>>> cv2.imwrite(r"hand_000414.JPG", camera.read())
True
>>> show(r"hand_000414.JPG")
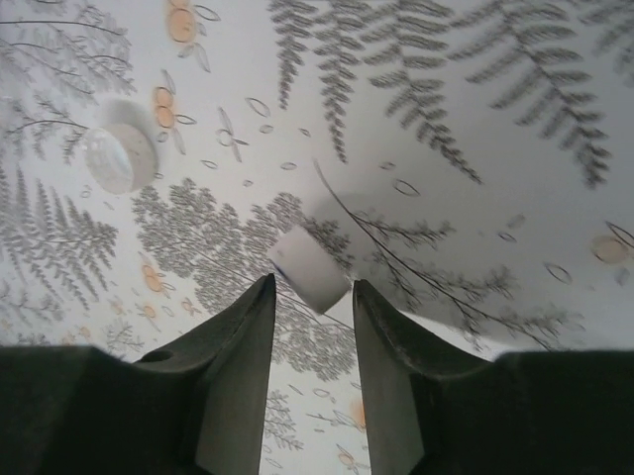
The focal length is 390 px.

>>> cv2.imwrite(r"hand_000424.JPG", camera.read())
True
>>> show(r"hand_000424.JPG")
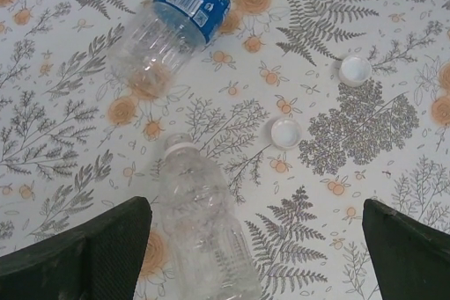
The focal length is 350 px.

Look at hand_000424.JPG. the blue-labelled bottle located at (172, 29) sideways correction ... 8.7cm to the left
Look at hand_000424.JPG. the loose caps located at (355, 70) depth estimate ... 35.8cm
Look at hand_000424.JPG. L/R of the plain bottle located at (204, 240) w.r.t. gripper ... left
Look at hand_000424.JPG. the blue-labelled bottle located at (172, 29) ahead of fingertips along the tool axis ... 25.2cm
